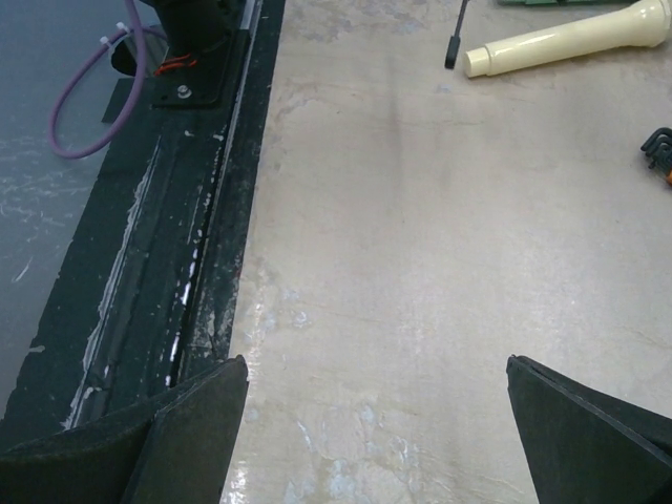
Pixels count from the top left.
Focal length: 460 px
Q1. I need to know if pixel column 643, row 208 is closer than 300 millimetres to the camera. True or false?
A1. False

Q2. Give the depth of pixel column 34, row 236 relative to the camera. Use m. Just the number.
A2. 0.419

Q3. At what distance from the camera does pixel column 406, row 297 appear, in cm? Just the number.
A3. 35.2

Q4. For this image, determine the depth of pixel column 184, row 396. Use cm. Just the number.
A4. 10.4

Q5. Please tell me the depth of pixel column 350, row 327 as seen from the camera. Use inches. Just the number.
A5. 13.6

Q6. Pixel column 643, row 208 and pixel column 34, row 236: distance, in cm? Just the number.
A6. 52.4

